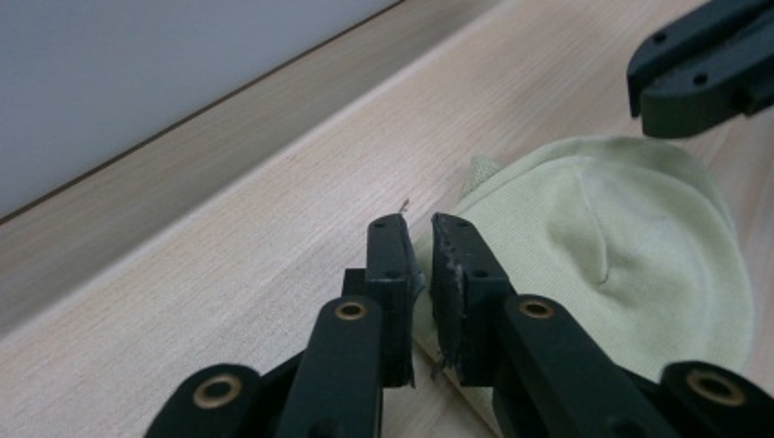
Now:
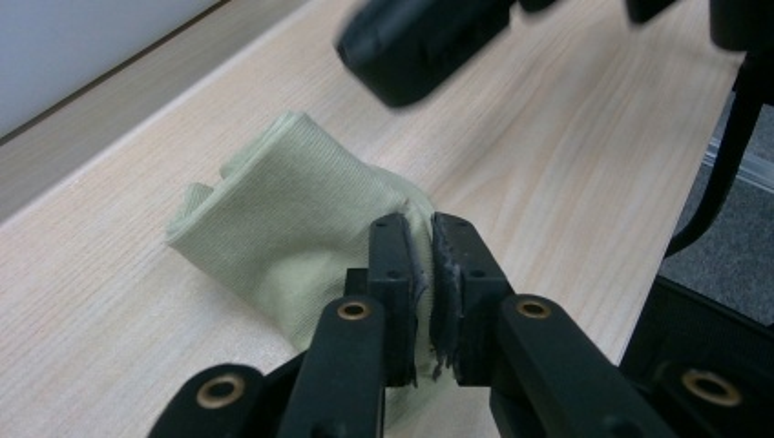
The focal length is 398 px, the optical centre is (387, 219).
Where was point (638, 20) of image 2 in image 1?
out of view
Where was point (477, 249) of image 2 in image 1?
on the gripper
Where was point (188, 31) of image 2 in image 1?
[381, 20]
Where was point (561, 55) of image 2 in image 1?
hidden
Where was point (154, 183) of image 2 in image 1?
[373, 170]
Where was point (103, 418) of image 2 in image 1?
hidden
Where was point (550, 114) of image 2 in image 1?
[747, 156]
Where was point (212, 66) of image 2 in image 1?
[411, 59]
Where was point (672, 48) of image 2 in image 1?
out of view
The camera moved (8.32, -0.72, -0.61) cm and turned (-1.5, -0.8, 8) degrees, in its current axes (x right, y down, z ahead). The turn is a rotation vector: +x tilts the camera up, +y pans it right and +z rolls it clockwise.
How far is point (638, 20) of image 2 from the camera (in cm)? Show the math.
In image 1: out of view, so can't triangulate
Depth by eye ≈ 10.9 cm
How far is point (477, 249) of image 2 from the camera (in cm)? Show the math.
In image 1: it moves with the camera, so can't triangulate
Depth by eye ≈ 8.0 cm
